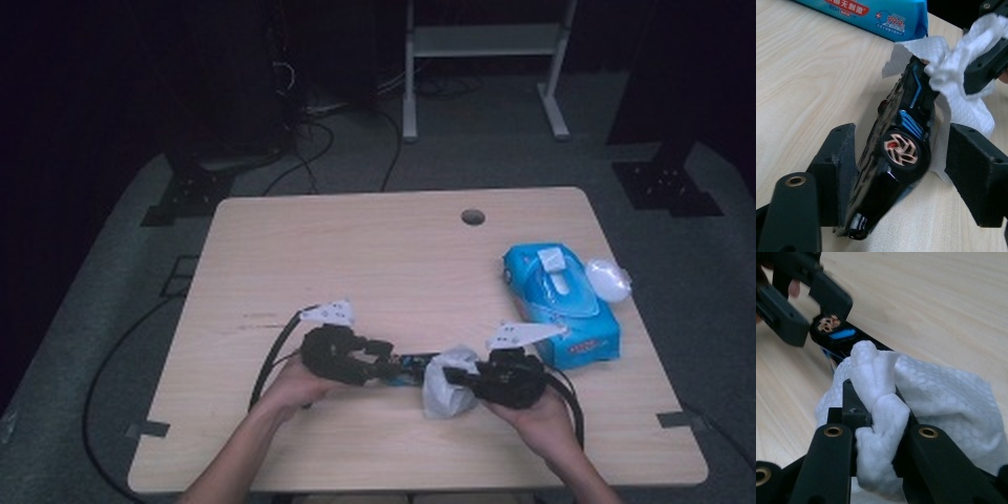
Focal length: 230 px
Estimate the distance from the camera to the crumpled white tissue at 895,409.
75 mm
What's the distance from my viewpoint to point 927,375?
94 mm
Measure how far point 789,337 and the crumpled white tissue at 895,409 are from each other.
98 mm
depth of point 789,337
140 mm
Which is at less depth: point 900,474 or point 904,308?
point 900,474
